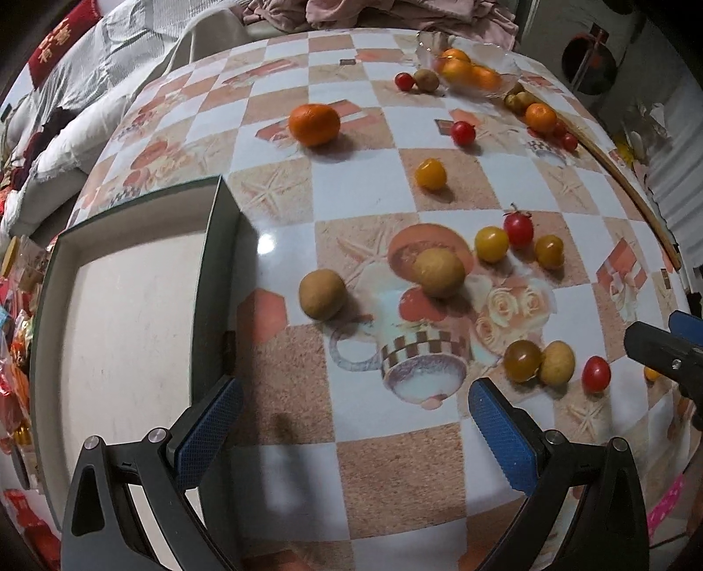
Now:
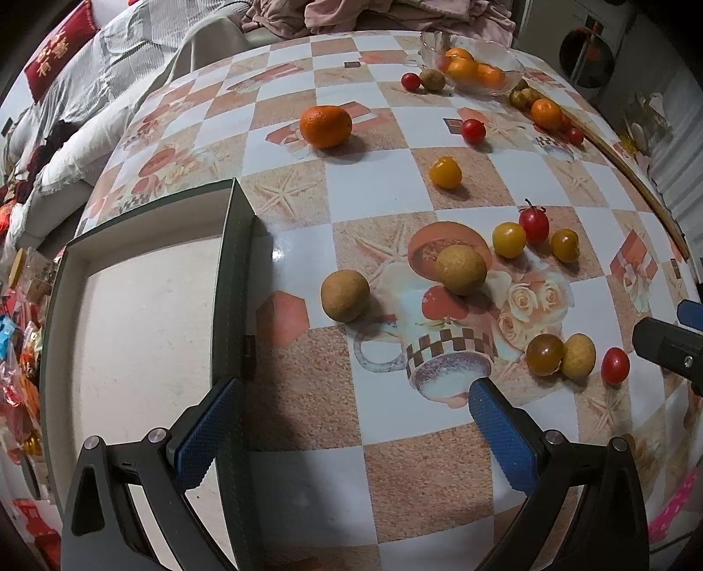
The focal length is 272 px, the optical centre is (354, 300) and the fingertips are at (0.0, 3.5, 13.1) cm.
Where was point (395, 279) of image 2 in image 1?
[374, 279]
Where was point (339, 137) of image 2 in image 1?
[327, 136]
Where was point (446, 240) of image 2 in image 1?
[427, 242]
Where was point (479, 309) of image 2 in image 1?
[457, 312]
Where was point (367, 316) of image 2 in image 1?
[345, 315]
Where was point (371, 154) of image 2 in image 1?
[358, 153]
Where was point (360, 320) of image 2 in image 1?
[337, 319]
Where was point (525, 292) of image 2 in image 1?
[506, 297]
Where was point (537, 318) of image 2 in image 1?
[516, 323]
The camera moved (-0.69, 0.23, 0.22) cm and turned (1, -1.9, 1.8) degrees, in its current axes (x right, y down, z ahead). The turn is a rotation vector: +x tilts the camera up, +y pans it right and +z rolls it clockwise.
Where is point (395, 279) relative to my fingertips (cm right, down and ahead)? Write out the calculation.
Match in image 1: (374, 279)
Lens distortion: small
With the camera's turn undone = (374, 279) rotated by (-1, 1.9, -1.8) degrees = (382, 283)
Shift in x = 382 - 395 = -13 px
Pixels from centre = 382 - 354 = 28 px
Depth = (focal length * move right - pixels from centre * move ahead) / shift = (272 * (-0.69) - 28 * 0.22) / (-13) = (-187.68 - 6.16) / (-13) = -193.84 / (-13) = 14.9 cm
Right of the camera = (x - centre x) * depth / focal length = (395 - 354) * 14.9 / 272 = 2.2 cm
Down from the camera = (y - centre y) * depth / focal length = (279 - 300) * 14.9 / 272 = -1.2 cm
Offset = (right, down, depth) - fingertips = (2.2, -1.2, 14.9) - (0.0, 3.5, 13.1) = (2.2, -4.7, 1.8) cm
Between the fingers? no
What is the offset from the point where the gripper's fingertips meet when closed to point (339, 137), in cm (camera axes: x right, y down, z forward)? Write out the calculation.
Match in image 1: (327, 136)
Lens distortion: too large to triangulate
Depth: about 17.2 cm
Right of the camera: about -1.1 cm
Down from the camera: about -11.9 cm
Offset = (right, down, depth) - fingertips = (-1.1, -11.9, 17.2) - (0.0, 3.5, 13.1) = (-1.1, -15.4, 4.1) cm
Between the fingers? no
